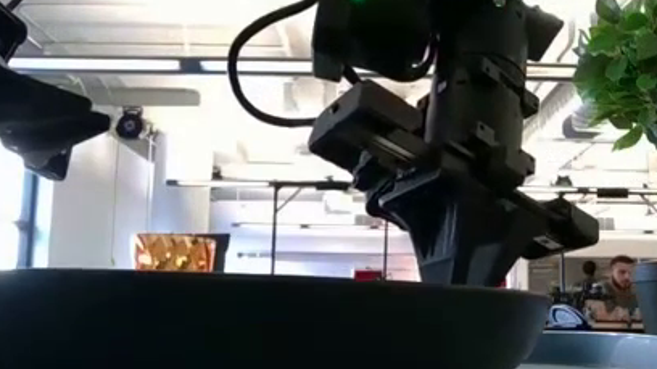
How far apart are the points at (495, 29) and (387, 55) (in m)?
0.064
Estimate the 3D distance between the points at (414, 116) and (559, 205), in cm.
12.1
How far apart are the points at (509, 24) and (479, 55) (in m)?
0.031
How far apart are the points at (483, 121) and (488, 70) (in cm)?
3.0
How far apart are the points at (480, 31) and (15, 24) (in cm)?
35.0
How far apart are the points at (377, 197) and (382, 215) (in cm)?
1.8
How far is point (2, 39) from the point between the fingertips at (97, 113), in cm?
10.9
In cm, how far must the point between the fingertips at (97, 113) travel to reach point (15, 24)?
11.3
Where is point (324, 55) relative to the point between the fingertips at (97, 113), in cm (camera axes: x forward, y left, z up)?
-4.9, -16.4, 2.2
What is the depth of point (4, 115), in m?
0.342
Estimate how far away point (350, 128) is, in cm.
24.1
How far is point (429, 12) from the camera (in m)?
0.315
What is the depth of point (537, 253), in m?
0.360
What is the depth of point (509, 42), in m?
0.306
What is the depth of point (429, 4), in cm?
32.0
